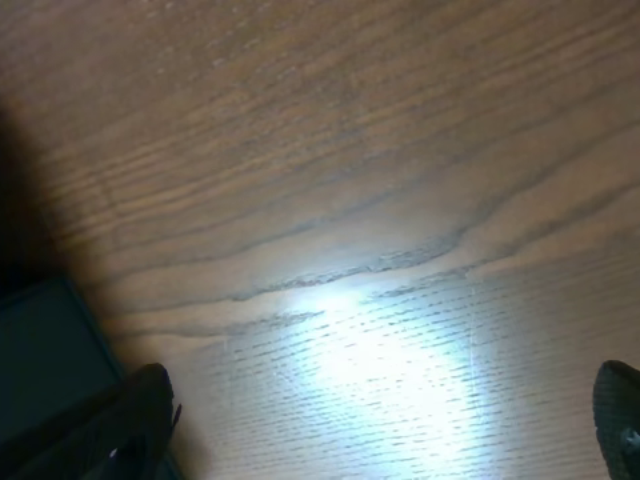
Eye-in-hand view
### How far away is the box located at (20, 360) from the hand's fingertips? Measure in cm. A rough figure will do.
22 centimetres

